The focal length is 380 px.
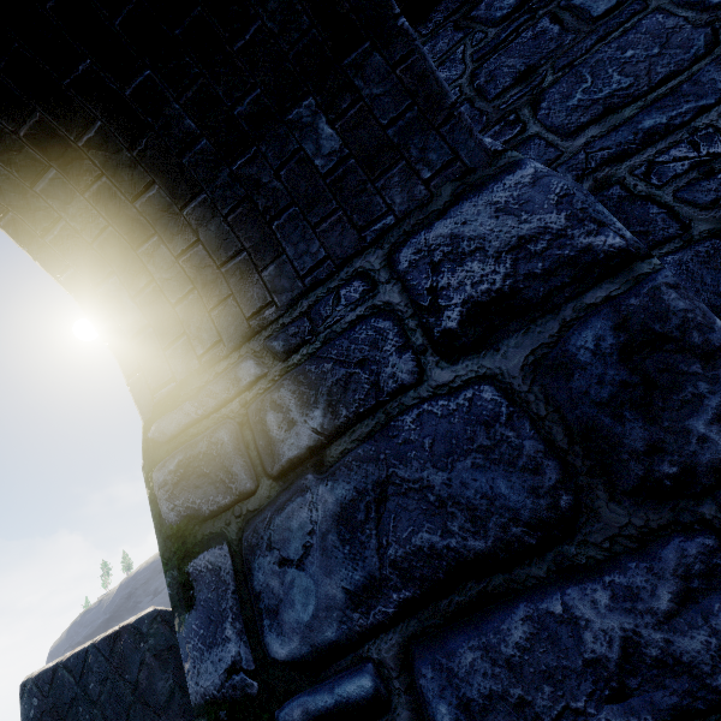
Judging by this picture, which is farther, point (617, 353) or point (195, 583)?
point (195, 583)

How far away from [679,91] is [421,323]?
3.11 metres

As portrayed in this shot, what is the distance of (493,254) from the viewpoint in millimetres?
1458

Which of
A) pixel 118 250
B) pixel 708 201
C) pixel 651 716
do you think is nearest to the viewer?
pixel 651 716

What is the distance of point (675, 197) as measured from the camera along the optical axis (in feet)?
8.87

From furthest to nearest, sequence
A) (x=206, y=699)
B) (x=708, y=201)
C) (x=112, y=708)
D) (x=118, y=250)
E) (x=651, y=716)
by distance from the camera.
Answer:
(x=708, y=201), (x=112, y=708), (x=118, y=250), (x=206, y=699), (x=651, y=716)

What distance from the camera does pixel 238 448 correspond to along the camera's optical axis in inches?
67.8

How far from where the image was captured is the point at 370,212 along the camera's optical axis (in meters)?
1.71

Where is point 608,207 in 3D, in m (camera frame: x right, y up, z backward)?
(1.84, 1.14, -2.87)

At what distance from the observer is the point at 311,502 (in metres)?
1.52

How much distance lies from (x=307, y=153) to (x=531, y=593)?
194cm

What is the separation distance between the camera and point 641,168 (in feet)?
9.31

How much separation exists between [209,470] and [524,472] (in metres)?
1.34

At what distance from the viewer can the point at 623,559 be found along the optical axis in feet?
3.60

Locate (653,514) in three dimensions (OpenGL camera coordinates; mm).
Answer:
(831, -439, -1093)

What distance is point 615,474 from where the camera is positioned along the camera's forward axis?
1.15 meters

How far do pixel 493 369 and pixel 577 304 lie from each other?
35cm

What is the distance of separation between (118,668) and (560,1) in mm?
6087

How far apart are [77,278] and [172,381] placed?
0.80 metres

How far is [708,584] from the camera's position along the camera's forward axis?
40.0 inches

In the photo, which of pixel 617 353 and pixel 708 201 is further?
pixel 708 201

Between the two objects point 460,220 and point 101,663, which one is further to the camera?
point 101,663

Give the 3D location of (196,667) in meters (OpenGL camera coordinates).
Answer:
(-0.67, -1.26, -1.57)
